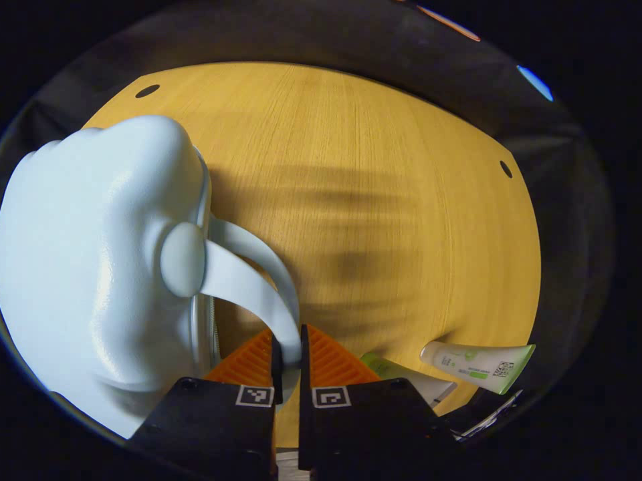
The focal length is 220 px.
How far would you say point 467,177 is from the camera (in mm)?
273

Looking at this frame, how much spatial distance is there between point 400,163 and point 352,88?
0.173 meters

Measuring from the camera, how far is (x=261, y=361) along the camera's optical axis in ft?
0.302

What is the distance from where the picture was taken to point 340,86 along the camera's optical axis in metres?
0.252

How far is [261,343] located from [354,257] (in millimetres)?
124

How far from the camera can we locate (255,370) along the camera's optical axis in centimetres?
8.4

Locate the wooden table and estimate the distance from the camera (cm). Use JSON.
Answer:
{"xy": [375, 200], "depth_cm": 21.7}

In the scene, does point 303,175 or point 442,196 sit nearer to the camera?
point 303,175

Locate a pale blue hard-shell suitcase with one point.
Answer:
(94, 267)

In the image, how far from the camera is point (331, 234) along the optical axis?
0.201 metres

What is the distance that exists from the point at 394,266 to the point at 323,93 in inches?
11.03

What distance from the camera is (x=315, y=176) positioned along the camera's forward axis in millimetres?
209

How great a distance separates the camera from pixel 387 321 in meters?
0.197

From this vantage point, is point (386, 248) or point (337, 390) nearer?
point (337, 390)

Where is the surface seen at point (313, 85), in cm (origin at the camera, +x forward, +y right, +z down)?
(24.1, -0.2, -26.2)

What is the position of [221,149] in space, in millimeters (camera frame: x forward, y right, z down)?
(192, -104, -112)

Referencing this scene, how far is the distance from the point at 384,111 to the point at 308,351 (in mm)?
343

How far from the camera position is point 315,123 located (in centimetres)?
22.2
